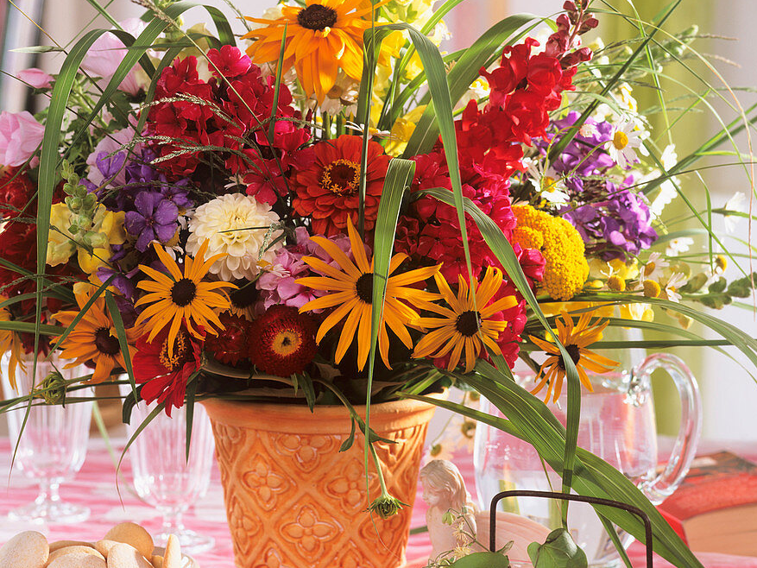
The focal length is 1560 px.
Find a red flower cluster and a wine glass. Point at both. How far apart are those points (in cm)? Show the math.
Red flower cluster: pixel (225, 122), depth ≈ 105.8 cm
Wine glass: pixel (47, 442), depth ≈ 133.3 cm
Offset in the image plane ≈ 30.6 cm
Depth offset = 133.3 - 105.8 = 27.5 cm
Total distance = √(offset in the image plane² + depth offset²) = √(30.6² + 27.5²) = 41.1 cm
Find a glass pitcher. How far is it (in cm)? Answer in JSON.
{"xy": [603, 438], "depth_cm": 116.3}
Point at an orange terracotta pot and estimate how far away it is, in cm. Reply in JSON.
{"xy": [314, 501], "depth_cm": 110.7}
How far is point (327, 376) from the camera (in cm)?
107.7
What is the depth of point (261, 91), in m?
1.063
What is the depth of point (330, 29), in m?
1.069
